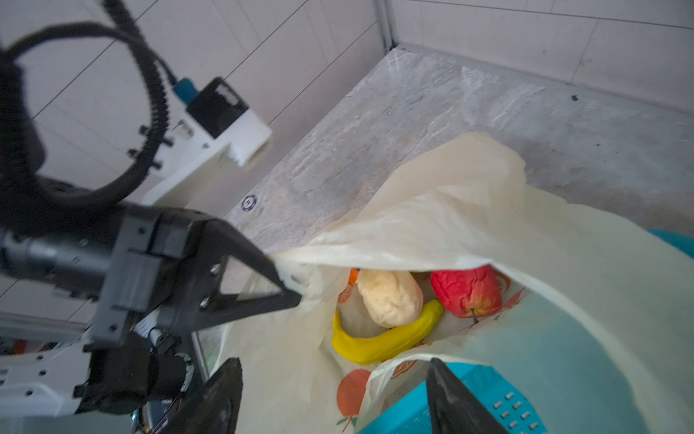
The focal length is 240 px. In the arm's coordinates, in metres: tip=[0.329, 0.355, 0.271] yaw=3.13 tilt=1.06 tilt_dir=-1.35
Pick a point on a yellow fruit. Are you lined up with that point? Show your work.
Yellow fruit: at (364, 351)
Spot straight below the gripper: (412, 382)
Error right in the picture ≈ -0.049 m
Error up in the picture ≈ 0.031 m
Picture right, in the arm's axes = (cos(yaw), sin(yaw)) = (cos(3.13), sin(3.13)) = (-1.000, 0.012)
Picture up, in the arm's axes = (-sin(yaw), cos(yaw)) = (-0.012, -1.000)
Move = error right * picture right + error up * picture up = -0.049 * (-1.000, 0.012) + 0.031 * (-0.012, -1.000) = (0.049, -0.032) m
Goal = tip + move = (0.329, 0.355) + (0.049, -0.032) = (0.378, 0.323) m
Distance to move = sqrt(0.049^2 + (-0.032)^2) = 0.059 m
Lined up (within 0.02 m)? 0.059 >= 0.02, so no
